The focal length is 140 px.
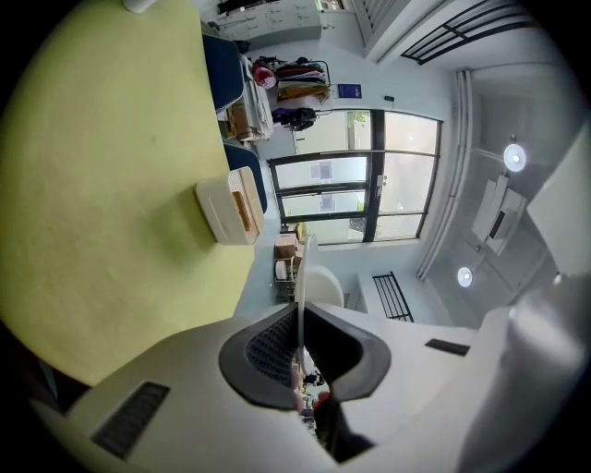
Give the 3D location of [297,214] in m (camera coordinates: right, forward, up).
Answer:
(0.020, 3.878, 0.590)

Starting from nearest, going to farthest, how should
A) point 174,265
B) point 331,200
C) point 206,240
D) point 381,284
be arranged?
1. point 174,265
2. point 206,240
3. point 331,200
4. point 381,284

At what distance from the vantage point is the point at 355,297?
5.38 m

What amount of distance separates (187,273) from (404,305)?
525.5 cm

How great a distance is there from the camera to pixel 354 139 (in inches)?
104.29

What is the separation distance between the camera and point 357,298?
540.1 centimetres

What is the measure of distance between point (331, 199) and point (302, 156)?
4.231 ft

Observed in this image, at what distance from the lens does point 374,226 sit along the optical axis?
151.18 inches

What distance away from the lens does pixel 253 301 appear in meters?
2.09

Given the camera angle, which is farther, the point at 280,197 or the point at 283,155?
the point at 280,197

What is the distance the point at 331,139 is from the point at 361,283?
4265 millimetres

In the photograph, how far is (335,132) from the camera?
2.61m

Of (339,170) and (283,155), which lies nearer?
(283,155)

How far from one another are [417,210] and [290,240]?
3906 millimetres

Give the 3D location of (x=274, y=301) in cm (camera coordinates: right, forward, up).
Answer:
(-51.4, 301.2, -151.8)

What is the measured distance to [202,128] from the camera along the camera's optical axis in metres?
0.32

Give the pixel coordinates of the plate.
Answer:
(309, 260)

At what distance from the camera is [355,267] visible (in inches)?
172.01
